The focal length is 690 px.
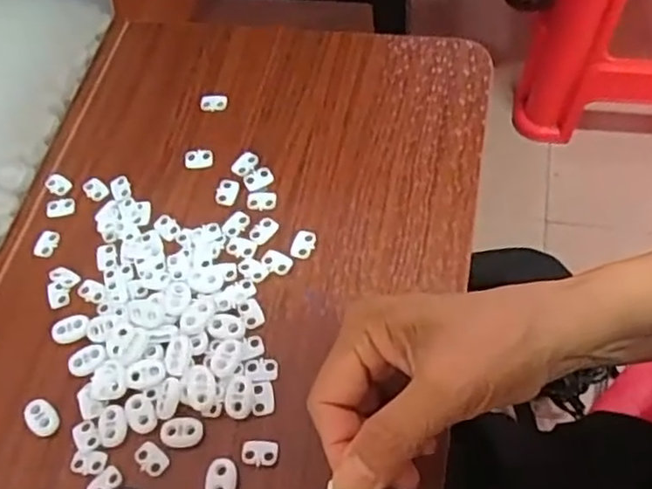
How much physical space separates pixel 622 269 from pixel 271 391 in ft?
0.62

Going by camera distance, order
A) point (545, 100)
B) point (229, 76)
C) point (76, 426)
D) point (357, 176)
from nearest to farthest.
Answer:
point (76, 426) → point (357, 176) → point (229, 76) → point (545, 100)

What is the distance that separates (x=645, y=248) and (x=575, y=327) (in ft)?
2.58

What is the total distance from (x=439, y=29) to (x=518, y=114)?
312 mm

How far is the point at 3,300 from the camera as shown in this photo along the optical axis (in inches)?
16.63

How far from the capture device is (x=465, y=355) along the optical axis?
0.27 meters

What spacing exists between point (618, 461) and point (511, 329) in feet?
0.56

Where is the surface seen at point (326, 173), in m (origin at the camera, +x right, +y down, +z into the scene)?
(0.000, -0.046, 0.450)

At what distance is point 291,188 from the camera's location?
447 millimetres

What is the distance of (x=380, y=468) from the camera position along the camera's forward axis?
0.888ft

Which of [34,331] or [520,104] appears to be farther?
[520,104]

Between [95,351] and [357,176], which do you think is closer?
[95,351]

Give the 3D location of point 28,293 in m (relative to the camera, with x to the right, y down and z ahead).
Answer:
(-0.185, 0.031, 0.423)

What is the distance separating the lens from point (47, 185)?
0.47m

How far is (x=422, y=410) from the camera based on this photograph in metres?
0.27

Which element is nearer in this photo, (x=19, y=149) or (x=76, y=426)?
(x=76, y=426)

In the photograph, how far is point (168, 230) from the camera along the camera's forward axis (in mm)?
437

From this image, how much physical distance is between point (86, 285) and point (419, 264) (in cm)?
20.4

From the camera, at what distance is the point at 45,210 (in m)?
0.46

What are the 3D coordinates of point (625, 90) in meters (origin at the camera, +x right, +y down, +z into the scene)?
(0.421, -0.217, 0.982)

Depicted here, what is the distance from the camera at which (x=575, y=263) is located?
0.98 metres

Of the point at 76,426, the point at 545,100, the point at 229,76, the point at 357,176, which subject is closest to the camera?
the point at 76,426

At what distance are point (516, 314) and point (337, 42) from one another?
0.971 ft
